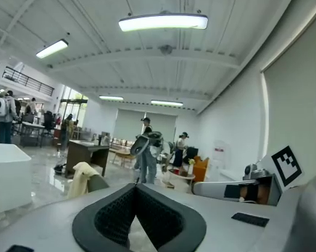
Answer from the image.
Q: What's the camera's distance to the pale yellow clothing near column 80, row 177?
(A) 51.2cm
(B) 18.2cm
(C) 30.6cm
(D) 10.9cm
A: A
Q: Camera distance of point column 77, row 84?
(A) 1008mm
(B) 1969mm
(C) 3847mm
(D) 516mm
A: C
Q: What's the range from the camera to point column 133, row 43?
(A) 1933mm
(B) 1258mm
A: A
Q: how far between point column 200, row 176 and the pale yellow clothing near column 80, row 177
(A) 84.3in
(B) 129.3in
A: B
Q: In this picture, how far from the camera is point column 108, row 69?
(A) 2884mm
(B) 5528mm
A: A
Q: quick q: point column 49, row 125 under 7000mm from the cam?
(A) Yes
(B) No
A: A
